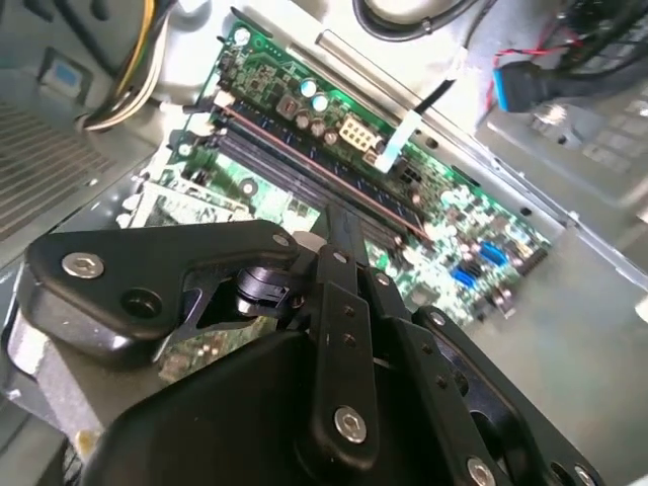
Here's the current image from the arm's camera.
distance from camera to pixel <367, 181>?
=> 9.4 inches
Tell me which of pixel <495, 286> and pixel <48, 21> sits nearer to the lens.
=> Pixel <48, 21>
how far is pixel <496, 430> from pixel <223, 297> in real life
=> 2.9 inches
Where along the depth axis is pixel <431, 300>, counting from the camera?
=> 11.7 inches
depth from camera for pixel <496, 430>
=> 3.6 inches
